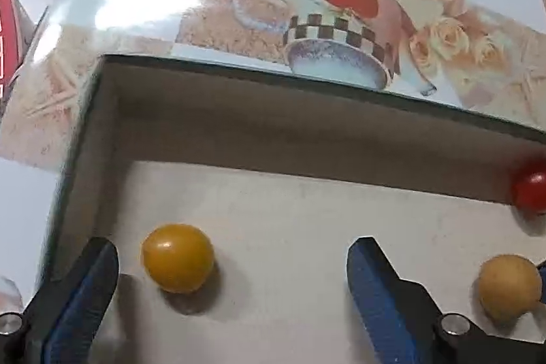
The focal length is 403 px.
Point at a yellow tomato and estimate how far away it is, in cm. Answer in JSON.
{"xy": [177, 257], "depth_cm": 11.8}
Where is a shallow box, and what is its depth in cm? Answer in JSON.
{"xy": [333, 95], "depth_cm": 12.2}
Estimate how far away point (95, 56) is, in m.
0.158
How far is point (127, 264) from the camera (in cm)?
13.2
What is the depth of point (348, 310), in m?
0.128
